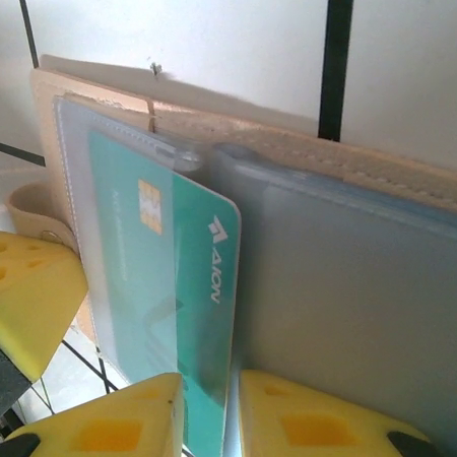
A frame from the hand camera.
Query: A hand sweeping in sideways from the right side of the frame would come level with which one first, the teal card located at (184, 271) or the blue-grey sleeve located at (386, 302)?
Result: The blue-grey sleeve
Query: Measuring horizontal pixel position from the image's left edge, is the blue-grey sleeve located at (386, 302) nearer to that edge than the teal card located at (184, 271)?
Result: No
